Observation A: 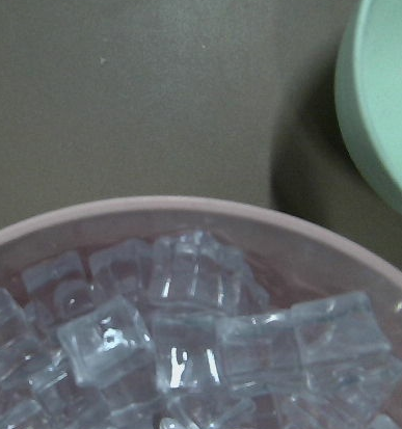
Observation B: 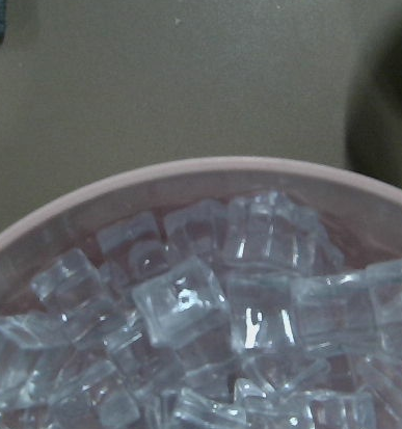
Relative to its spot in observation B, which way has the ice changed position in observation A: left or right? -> Left
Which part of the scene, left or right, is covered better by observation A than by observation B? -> Right
